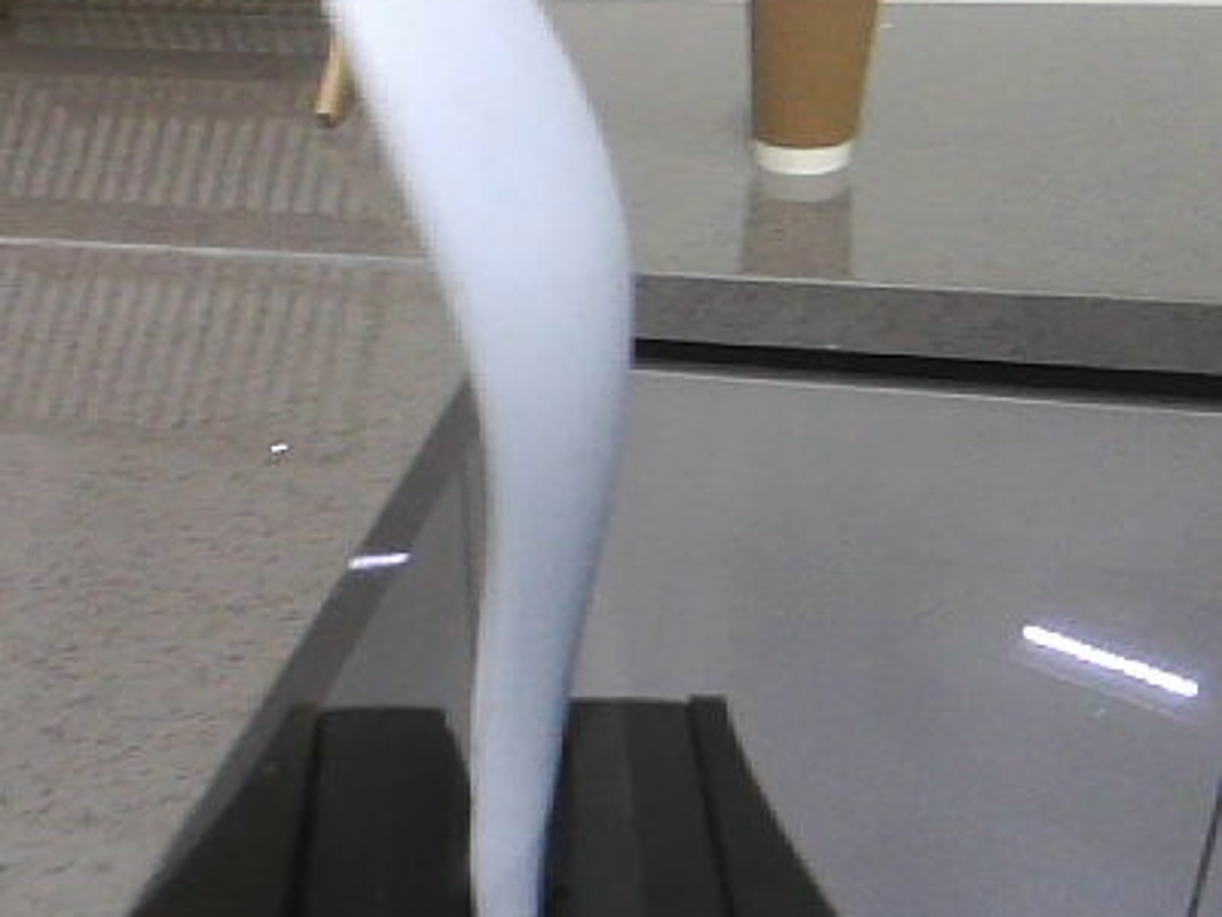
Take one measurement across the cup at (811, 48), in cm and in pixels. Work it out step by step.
True span ≈ 6.9 cm
Edge pixels: (750, 48), (869, 48)
Span in pixels = 869 − 750 = 119 px
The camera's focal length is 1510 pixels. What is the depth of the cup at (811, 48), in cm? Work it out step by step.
Distance = focal length × true span ÷ span in pixels = 1510 × 6.9 ÷ 119 = 87.6 cm
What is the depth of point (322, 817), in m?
0.102
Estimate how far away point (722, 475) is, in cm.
86.3
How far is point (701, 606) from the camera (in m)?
0.909
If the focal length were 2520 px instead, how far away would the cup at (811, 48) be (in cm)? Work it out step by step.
Distance = focal length × true span ÷ span in pixels = 2520 × 6.9 ÷ 119 = 146.1 cm
